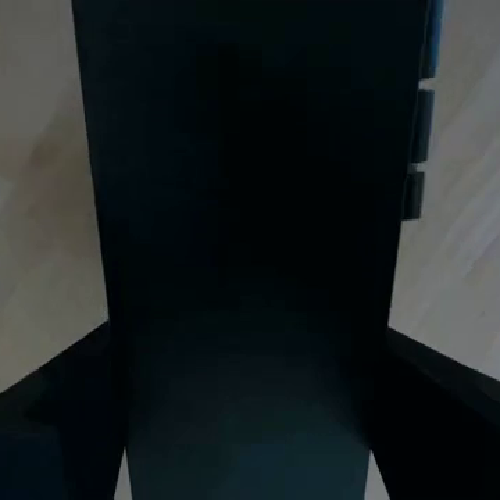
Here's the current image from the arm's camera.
Is the duct near x=236, y=181 less than 10cm away from the gripper tips or not? Yep.
